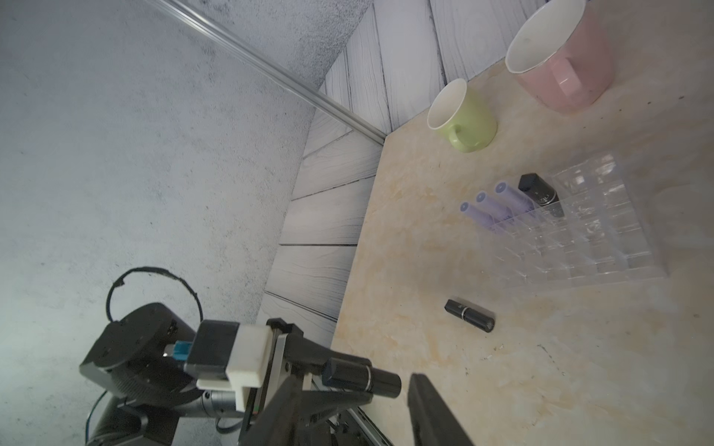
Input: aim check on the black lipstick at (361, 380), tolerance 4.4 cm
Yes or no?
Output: no
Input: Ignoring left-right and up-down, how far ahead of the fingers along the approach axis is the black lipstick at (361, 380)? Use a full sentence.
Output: For the fingertips to be even with the black lipstick at (361, 380), the arm must advance 76 mm.
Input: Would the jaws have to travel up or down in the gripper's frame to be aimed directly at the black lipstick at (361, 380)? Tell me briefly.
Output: Move down.
